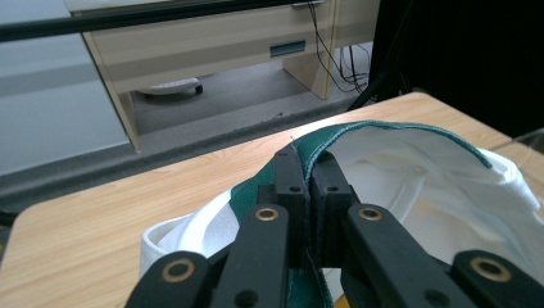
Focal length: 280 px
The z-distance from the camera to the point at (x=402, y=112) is 2 ft.
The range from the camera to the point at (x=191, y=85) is 6 ft.
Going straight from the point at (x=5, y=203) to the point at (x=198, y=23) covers 4 ft.
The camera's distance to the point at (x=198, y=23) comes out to 4 ft.
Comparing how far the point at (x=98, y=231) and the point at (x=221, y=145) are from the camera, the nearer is the point at (x=98, y=231).
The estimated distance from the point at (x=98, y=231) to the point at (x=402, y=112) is 2 ft.
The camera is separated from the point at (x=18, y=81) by 4 ft.
